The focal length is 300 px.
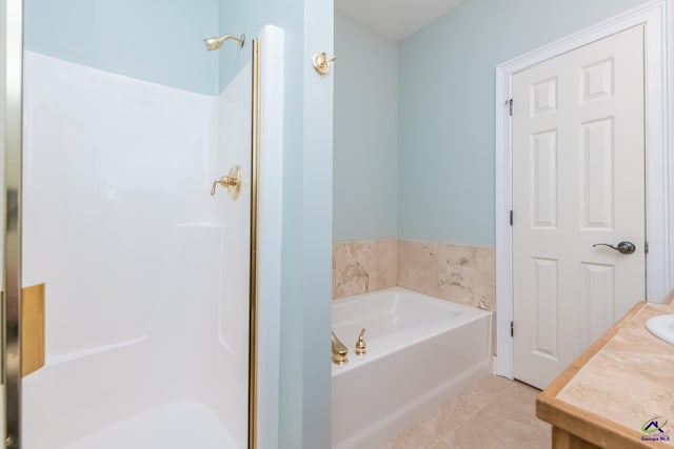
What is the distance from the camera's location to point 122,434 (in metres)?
1.28

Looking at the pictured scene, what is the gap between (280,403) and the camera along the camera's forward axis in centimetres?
110

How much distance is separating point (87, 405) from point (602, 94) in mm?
2821

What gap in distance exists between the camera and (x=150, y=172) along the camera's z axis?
1462mm

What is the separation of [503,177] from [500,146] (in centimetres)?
20

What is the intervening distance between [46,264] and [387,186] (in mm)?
2140

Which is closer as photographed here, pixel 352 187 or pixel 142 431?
pixel 142 431

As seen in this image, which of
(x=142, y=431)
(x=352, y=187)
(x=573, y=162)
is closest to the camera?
(x=142, y=431)

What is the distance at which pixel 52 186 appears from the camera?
1234 mm

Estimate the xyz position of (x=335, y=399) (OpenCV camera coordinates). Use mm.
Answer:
(-6, 692, 1179)

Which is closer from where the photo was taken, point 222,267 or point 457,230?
point 222,267

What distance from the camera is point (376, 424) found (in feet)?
4.43

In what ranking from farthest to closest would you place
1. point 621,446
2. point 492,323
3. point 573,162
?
point 492,323 > point 573,162 > point 621,446

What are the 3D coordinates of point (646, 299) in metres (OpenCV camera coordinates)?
(1.46, 0.35, 1.41)

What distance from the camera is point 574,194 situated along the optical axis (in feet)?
5.30

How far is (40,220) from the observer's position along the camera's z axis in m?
1.20

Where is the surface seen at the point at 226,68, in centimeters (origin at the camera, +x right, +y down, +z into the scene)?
(-56, -79, 151)

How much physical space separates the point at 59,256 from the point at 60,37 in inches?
36.2

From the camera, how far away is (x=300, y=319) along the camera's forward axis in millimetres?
1012

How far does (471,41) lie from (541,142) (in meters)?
0.90

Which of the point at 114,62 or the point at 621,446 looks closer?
the point at 621,446

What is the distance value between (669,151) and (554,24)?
0.91 m

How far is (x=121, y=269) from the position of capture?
139 centimetres
